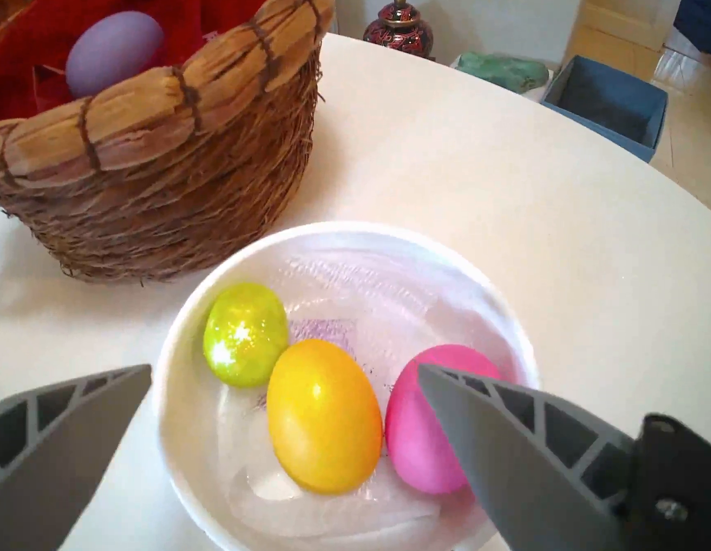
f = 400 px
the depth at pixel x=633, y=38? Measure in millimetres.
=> I'd estimate 2006mm.
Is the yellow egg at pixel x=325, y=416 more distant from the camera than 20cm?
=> no
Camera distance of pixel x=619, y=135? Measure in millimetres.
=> About 1015mm.
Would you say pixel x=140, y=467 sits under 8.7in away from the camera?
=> yes
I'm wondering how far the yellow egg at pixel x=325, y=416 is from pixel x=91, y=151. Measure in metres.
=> It comes to 0.126m.
